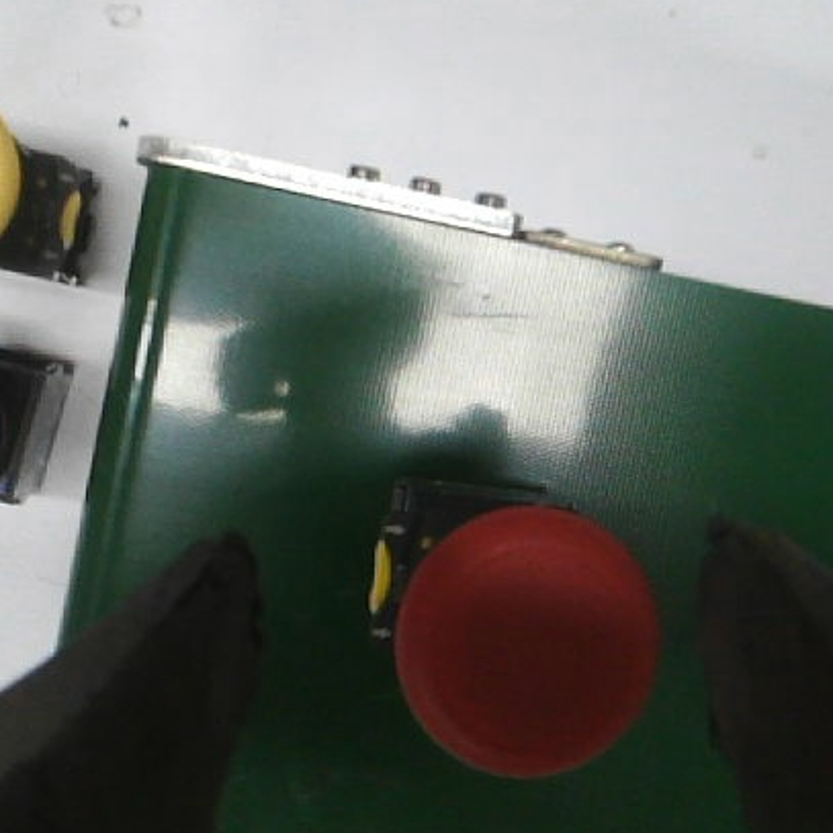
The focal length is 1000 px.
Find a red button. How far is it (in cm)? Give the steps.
Location: (527, 637)
Edge pixels: (527, 508), (527, 776)
Apparent size = 776 - 508 = 268 px
True size ~ 3.8 cm
Depth = focal length * true size / apparent size = 1000 * 3.8 / 268 = 14.2 cm
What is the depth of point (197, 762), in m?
0.10
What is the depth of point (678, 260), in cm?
28.8
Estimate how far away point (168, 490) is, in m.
0.21
